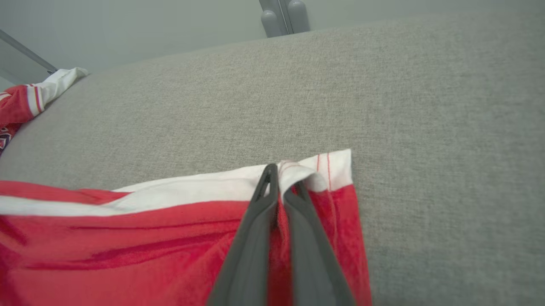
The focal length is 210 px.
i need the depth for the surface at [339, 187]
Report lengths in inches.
4.4 inches.

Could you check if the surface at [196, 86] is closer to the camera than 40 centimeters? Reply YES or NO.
YES

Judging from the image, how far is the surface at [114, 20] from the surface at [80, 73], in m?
approx 0.329 meters

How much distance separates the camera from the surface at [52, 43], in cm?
70.1 centimeters from the camera.

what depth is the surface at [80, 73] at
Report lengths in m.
It's 0.364 meters away.

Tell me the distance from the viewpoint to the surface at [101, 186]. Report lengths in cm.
Its depth is about 17.6 centimeters.

